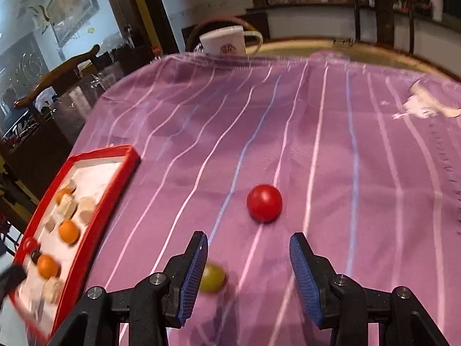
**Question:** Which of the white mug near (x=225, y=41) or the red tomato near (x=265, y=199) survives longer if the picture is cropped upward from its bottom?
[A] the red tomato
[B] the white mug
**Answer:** [B]

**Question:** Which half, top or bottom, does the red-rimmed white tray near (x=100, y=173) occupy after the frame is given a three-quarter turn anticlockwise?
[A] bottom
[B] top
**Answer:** [B]

